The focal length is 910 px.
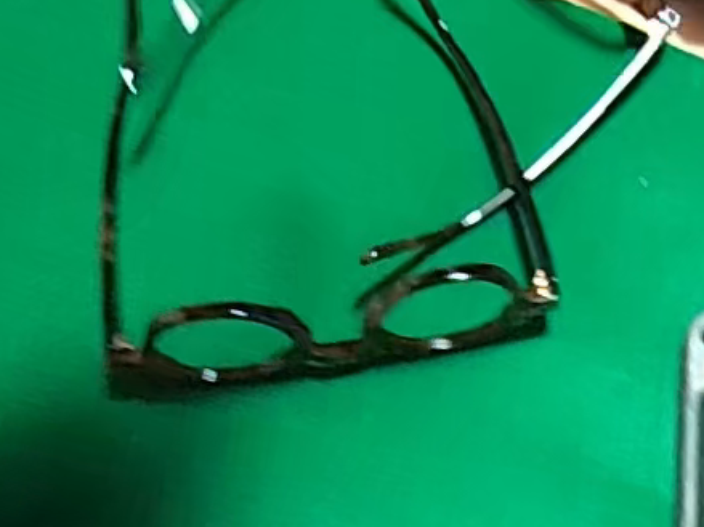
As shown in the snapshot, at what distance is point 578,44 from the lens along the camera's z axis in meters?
0.331

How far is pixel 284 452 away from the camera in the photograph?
0.283 m

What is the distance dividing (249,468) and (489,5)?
0.187m

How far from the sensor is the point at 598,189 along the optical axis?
0.997 feet

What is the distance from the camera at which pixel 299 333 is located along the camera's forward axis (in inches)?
10.73

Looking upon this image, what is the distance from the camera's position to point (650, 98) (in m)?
0.318

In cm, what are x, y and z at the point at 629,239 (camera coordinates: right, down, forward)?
(9.3, -0.8, 29.8)

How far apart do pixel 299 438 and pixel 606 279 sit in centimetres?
11.2

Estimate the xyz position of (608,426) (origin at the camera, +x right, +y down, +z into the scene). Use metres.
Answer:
(0.080, 0.051, 0.275)

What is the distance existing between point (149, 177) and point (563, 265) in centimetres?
14.2

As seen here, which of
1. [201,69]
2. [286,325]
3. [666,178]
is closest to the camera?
[286,325]

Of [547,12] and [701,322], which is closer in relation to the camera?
[701,322]

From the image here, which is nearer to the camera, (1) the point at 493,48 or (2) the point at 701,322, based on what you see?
(2) the point at 701,322

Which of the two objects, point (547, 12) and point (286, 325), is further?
point (547, 12)

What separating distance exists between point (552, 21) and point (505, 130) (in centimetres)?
5.7

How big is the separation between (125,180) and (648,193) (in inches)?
6.97

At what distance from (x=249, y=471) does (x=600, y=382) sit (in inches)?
4.47

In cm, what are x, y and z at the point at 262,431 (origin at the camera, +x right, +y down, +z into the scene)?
(-2.7, 5.2, 28.4)

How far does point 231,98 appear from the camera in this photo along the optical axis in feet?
1.084

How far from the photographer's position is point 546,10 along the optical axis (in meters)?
0.338

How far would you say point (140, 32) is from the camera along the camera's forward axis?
33.7 cm

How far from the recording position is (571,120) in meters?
0.313

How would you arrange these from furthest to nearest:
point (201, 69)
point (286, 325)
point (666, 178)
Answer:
point (201, 69) > point (666, 178) > point (286, 325)
